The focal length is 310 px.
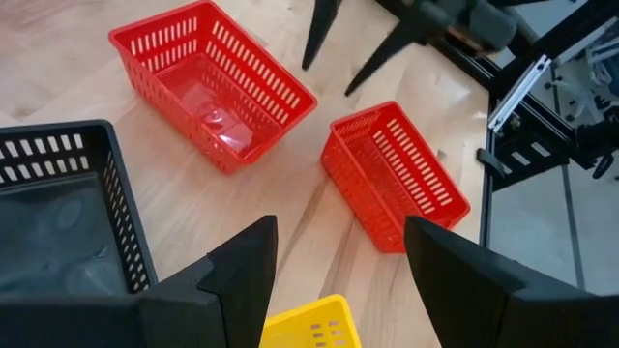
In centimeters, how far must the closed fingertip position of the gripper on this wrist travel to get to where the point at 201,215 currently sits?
19.0

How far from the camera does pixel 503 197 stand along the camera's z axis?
1995 mm

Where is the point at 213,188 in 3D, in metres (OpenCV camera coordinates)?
(-0.089, 0.011, 0.283)

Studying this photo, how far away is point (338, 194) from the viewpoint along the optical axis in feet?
1.115

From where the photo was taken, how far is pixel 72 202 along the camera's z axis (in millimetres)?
229

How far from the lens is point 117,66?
293 millimetres

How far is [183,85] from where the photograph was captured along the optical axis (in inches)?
12.35

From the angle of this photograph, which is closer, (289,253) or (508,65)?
(289,253)

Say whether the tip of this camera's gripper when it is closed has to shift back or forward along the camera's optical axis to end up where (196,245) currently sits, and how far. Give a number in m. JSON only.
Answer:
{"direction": "forward", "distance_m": 0.146}

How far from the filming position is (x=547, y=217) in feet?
6.973

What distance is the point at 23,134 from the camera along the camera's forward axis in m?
0.193

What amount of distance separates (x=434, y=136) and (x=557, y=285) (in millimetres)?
439

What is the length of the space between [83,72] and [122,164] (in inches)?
5.24

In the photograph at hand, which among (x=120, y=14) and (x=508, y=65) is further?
(x=508, y=65)

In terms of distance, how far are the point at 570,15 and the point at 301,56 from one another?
0.447 m

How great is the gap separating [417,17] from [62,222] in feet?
0.931

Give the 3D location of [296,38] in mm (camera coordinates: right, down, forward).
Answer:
(-21, -191, 428)

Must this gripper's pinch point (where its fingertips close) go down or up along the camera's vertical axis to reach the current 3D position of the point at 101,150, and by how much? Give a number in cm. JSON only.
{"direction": "up", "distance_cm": 3.9}

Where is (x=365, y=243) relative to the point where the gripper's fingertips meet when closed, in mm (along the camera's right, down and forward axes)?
(45, 50, 219)

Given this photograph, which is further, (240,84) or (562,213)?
(562,213)

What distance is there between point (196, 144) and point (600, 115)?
402.5 centimetres

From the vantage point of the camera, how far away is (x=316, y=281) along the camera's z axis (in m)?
0.287

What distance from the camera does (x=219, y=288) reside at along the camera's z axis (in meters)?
0.060

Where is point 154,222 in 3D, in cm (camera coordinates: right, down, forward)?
(-12.6, 3.6, 24.9)

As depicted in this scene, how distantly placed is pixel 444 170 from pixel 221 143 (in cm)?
24.2

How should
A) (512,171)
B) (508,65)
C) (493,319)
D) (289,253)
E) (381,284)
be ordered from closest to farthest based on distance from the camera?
(493,319) → (289,253) → (381,284) → (508,65) → (512,171)

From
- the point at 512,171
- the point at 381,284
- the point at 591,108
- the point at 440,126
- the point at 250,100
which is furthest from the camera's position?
the point at 591,108
